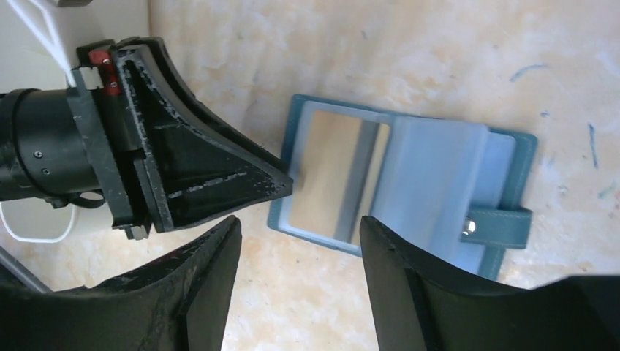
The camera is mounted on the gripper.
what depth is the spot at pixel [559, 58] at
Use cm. It's roughly 18 centimeters from the lens.
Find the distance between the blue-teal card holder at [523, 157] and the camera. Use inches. Estimated at 7 inches.
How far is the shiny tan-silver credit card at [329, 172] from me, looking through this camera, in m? Approximately 0.22 meters.
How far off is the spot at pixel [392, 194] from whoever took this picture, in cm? I'd say 21 centimeters.
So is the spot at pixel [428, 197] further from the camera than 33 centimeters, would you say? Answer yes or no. no
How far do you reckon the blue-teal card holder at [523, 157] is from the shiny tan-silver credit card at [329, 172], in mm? Straight line: 118 millimeters.
